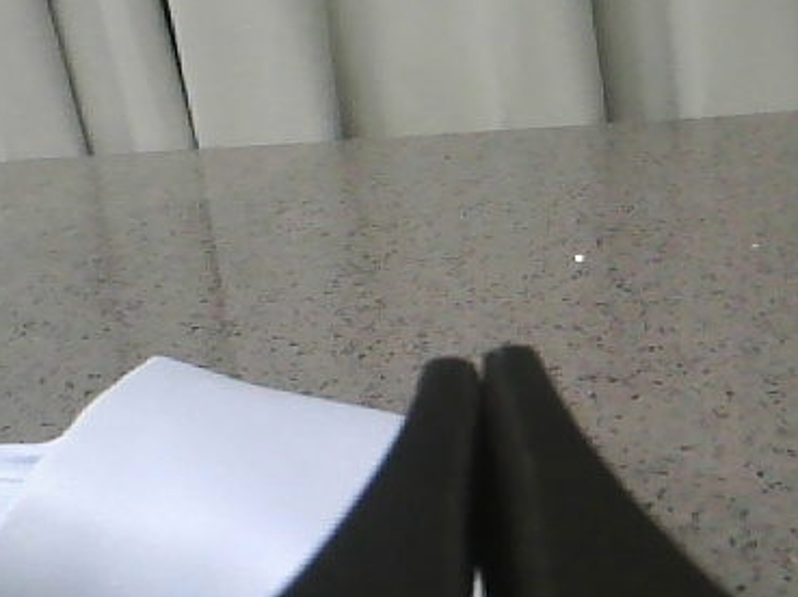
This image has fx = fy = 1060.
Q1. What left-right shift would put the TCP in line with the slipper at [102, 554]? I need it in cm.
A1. left by 7.6

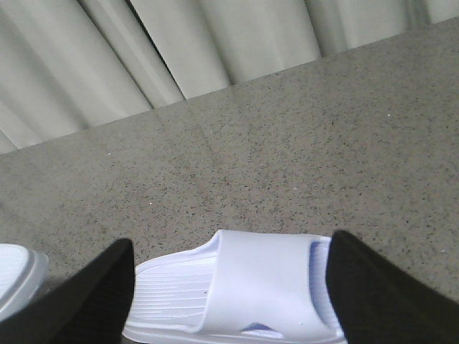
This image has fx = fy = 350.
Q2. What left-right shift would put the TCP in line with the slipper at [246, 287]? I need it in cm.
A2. right by 1.2

